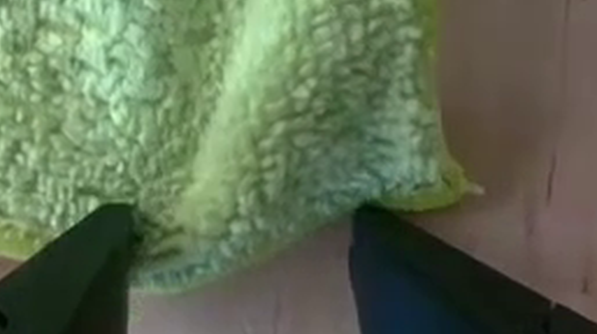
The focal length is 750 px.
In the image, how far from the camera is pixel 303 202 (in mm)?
103

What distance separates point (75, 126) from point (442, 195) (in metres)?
0.051

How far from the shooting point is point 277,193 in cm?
10.2

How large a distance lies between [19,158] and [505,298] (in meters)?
0.065

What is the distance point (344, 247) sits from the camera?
0.364 feet

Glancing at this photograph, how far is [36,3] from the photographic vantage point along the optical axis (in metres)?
0.097

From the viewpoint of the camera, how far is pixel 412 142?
0.102 metres

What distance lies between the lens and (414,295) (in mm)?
88

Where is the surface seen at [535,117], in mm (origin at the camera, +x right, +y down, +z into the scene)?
(32, -7, 109)

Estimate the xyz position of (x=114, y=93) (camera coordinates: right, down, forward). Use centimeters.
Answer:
(-2.5, -1.0, 10.0)

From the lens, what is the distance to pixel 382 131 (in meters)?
0.101

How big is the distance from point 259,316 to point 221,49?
1.54 inches

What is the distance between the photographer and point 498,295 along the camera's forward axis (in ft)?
0.269

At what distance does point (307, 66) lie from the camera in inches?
3.75

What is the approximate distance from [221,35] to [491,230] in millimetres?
47

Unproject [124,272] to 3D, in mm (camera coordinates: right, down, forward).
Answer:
(-21, 13, 89)

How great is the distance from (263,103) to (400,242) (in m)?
0.024
